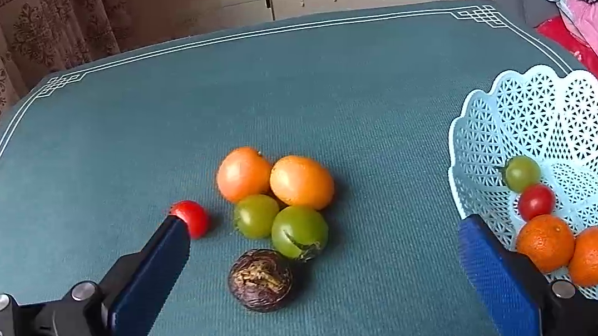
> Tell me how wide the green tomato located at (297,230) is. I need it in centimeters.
3.3 cm
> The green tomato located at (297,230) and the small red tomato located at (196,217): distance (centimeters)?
7.3 cm
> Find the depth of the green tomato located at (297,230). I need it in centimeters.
19.3 cm
